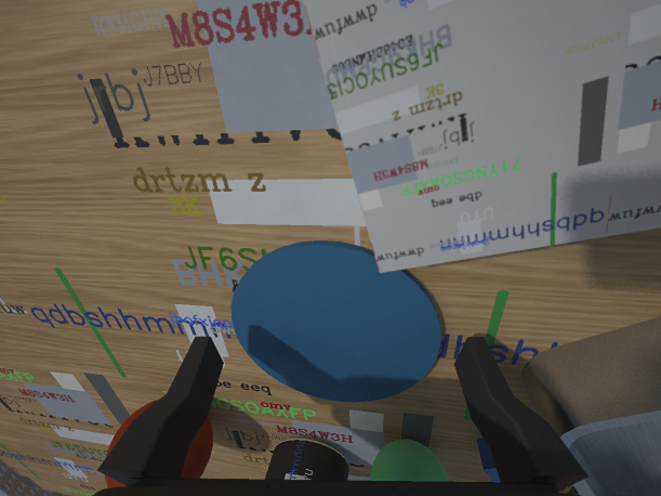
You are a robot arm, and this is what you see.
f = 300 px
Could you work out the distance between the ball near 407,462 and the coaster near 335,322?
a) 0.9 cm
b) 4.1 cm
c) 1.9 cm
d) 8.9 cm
d)

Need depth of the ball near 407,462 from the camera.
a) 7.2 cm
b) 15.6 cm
b)

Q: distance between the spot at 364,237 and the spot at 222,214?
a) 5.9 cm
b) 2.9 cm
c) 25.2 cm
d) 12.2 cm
a)

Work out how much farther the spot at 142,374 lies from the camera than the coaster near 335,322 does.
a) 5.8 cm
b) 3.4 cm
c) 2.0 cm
a)

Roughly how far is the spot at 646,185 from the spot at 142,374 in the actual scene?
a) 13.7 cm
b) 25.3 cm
b)

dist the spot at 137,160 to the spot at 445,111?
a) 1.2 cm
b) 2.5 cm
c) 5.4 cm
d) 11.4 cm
d)

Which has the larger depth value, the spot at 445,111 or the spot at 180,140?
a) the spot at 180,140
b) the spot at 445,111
a)

